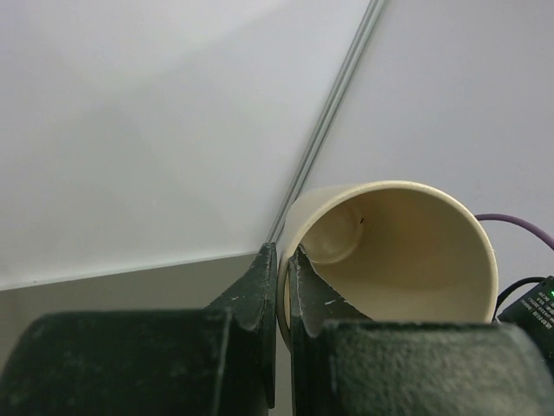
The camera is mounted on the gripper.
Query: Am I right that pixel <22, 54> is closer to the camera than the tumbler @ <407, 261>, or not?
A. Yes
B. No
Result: B. No
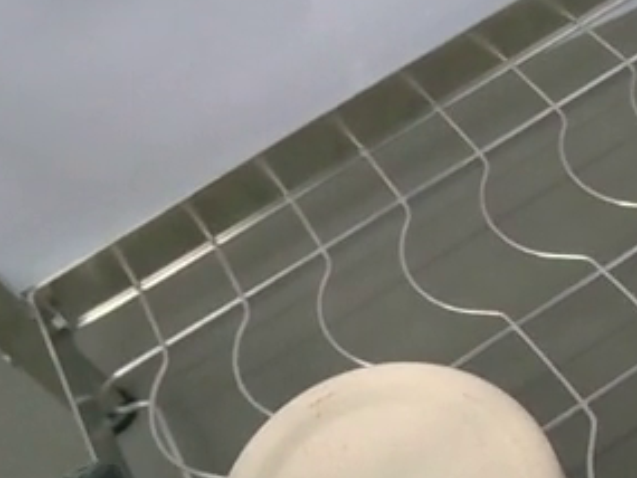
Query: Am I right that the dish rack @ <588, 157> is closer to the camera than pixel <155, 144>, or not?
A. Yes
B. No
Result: A. Yes
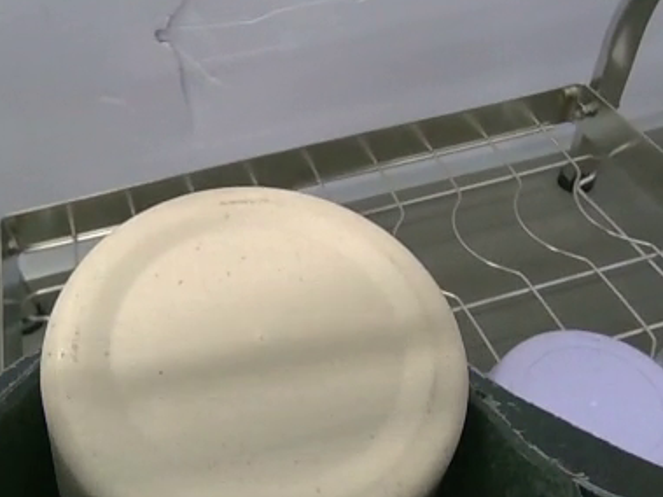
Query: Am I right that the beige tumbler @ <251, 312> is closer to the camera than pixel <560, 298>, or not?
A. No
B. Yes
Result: B. Yes
